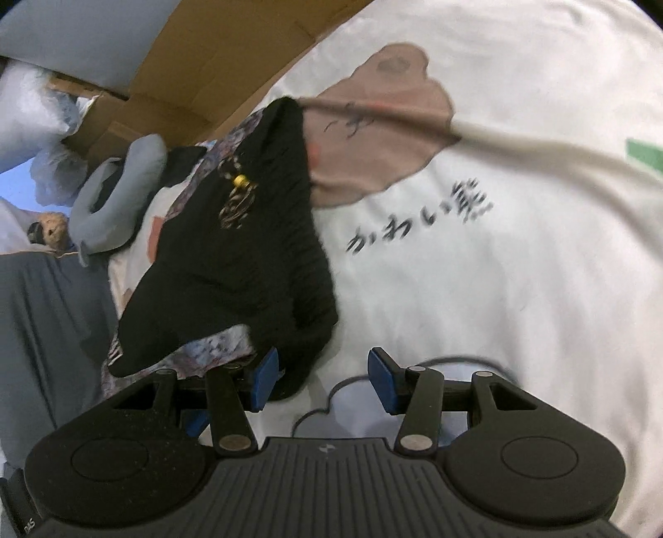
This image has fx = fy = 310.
Input: Estimate how far the surface at [534, 349] lies from the surface at [535, 424] in the physical scene. I need it in centimetres. Just the number.
Output: 7.9
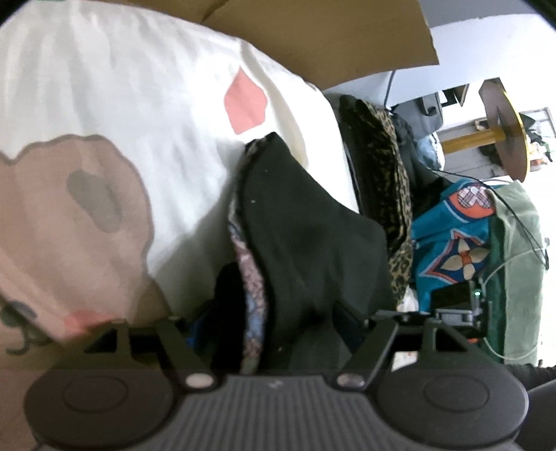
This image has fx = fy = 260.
Input: Estimate how far the surface at [153, 88] lies from the surface at [321, 31] in the physical scene. I need it in centimetres. Just the number.
Output: 22.0
